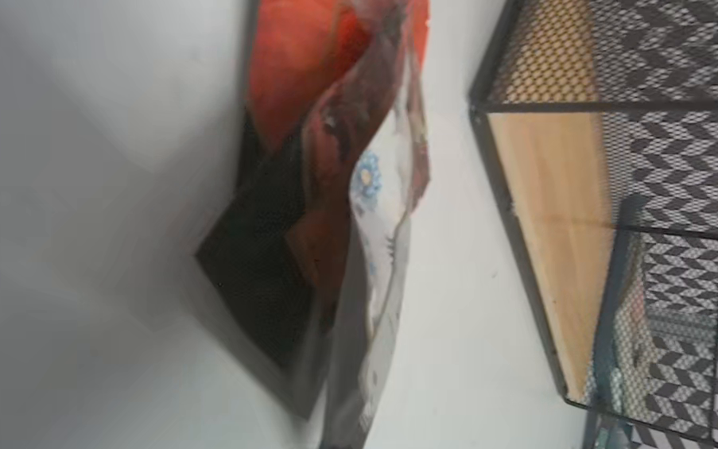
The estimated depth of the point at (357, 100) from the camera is 12 centimetres.
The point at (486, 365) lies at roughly 30 centimetres from the camera.
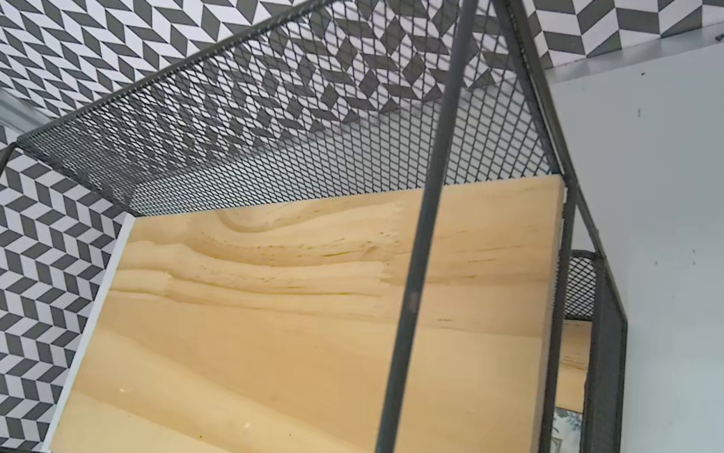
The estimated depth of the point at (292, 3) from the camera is 41 centimetres.
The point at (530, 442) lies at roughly 13 centimetres from the camera.
